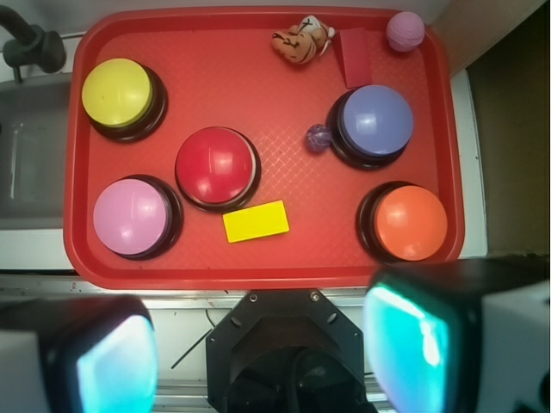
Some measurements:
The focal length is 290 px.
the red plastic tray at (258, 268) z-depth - 0.29 m
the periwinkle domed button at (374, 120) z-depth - 0.27 m
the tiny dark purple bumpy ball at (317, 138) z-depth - 0.28 m
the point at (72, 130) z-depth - 0.29 m
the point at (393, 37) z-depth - 0.29 m
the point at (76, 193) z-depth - 0.29 m
